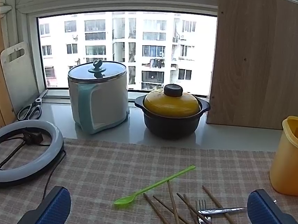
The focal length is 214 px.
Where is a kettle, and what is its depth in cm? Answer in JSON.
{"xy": [99, 96], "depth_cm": 50.8}
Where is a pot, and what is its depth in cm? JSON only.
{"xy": [172, 116], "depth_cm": 51.7}
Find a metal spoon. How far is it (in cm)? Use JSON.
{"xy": [222, 210], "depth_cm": 36.2}
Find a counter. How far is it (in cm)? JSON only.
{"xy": [232, 137], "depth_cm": 58.1}
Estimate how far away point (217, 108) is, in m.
0.61
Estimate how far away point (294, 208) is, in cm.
36.1
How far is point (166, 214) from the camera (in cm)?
36.3
